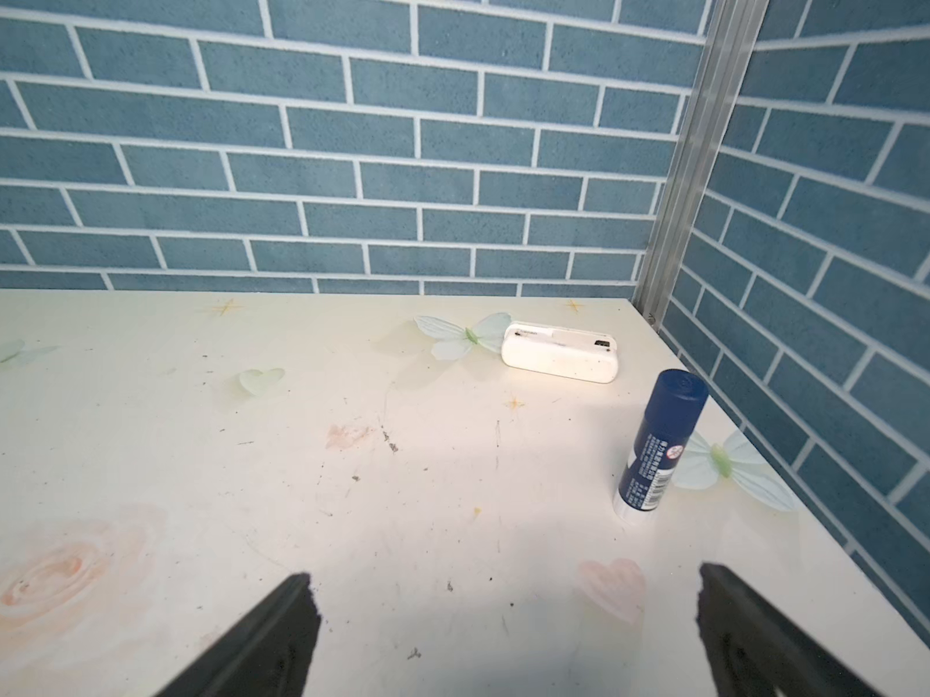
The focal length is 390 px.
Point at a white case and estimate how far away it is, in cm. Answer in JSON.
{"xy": [562, 352], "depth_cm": 35.5}
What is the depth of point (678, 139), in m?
0.450
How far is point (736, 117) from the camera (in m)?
0.406
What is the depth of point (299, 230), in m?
0.444
